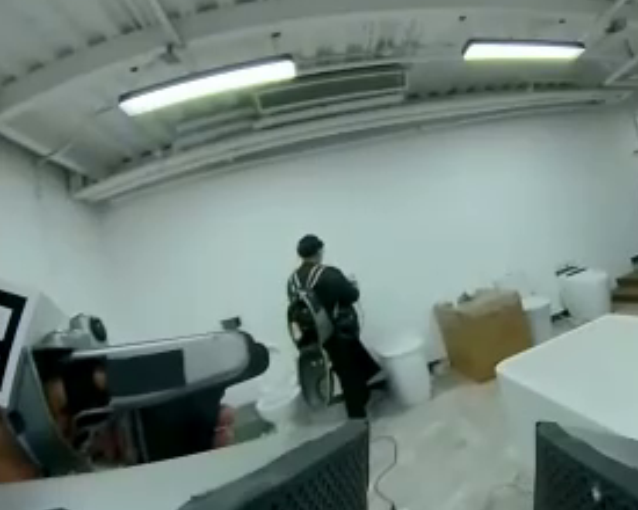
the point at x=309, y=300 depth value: 264 cm
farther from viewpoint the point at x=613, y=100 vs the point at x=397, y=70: the point at x=613, y=100
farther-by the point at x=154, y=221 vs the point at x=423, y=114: 49 cm
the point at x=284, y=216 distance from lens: 360 cm
